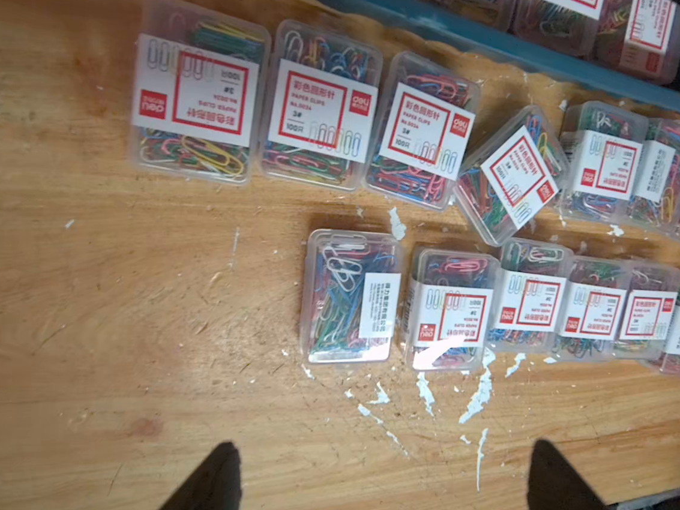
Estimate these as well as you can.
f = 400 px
Checking pixel (x=188, y=437) against pixel (x=590, y=371), the one with less depth is pixel (x=188, y=437).
From where the picture was taken, pixel (x=662, y=248) is about 11.4in away.
The nearer to the camera, of pixel (x=223, y=471) and pixel (x=355, y=84), is pixel (x=223, y=471).
Pixel (x=193, y=43) is at a depth of 7.0in.
In camera coordinates, pixel (x=205, y=70) has a depth of 7.0in.
The 3D distance between pixel (x=193, y=43) and pixel (x=590, y=371) comes to 13.4in.
